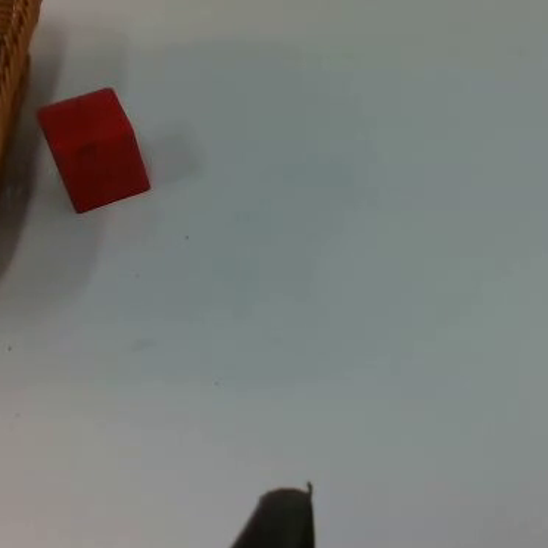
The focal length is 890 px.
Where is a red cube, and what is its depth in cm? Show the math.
Pixel: (86, 127)
Endpoints: (76, 97), (111, 202)
Apparent span = √((111 − 76)² + (202 − 97)²) = 111 px
Actual span ≈ 6.6 cm
Distance from the camera = focal length × actual span ÷ apparent span = 890 × 6.6 ÷ 111 = 52.9 cm
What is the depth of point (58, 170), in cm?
54.8
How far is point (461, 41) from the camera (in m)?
0.67
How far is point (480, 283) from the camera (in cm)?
51.4
